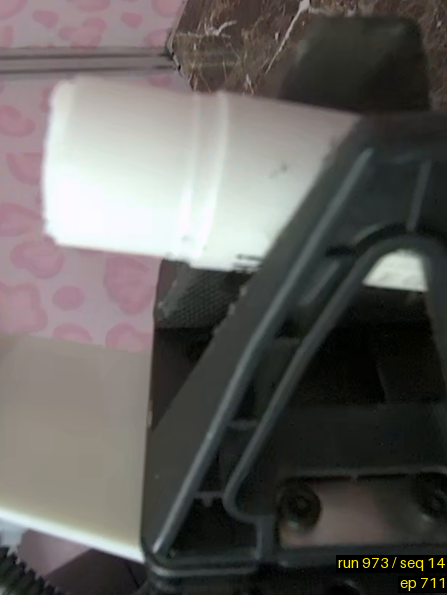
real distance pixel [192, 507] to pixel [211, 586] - 0.018 meters
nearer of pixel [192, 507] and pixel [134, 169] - pixel [134, 169]
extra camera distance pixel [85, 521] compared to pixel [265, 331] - 0.050 meters
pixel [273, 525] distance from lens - 0.090 meters
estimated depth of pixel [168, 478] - 0.090 meters
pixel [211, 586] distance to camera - 0.103 meters
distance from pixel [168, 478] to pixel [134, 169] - 0.053 meters
